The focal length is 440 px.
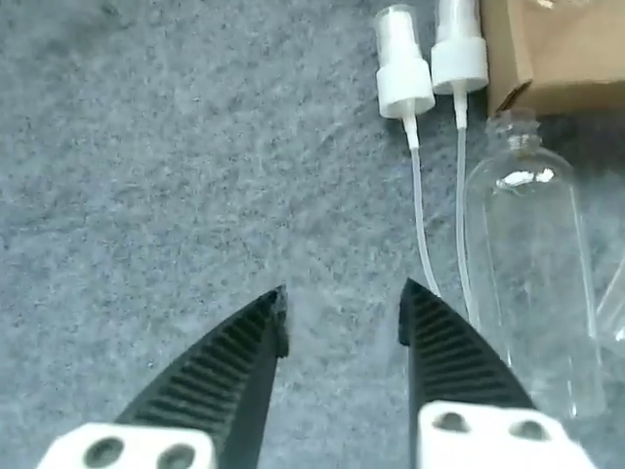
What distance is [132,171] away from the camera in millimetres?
212

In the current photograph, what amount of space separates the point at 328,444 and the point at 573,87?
0.17m

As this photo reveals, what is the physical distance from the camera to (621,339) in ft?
0.59

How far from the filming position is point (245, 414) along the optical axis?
91 mm

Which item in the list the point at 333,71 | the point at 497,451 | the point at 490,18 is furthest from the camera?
the point at 333,71

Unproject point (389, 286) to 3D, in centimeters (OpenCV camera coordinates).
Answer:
(3.4, 2.3, 19.4)

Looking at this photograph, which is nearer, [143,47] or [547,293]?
[547,293]

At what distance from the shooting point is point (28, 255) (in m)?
0.22

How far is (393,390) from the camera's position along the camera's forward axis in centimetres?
19.2

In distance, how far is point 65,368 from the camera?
0.21 metres

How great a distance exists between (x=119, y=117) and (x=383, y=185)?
13.0cm

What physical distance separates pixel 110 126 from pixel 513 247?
7.60 inches

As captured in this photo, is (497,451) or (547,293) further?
(547,293)

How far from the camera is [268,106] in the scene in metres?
0.20

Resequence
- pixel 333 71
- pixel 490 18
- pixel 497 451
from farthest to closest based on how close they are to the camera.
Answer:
1. pixel 333 71
2. pixel 490 18
3. pixel 497 451

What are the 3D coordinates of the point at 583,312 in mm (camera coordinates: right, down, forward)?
(112, 32, 183)

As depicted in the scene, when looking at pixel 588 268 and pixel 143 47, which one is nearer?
pixel 588 268

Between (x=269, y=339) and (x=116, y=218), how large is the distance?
0.435 ft

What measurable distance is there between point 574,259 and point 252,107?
0.15 meters

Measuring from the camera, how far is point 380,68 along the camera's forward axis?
18.6cm

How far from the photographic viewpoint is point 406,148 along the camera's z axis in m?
0.20

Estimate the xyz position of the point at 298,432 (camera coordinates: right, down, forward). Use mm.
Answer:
(-6, 88, 196)
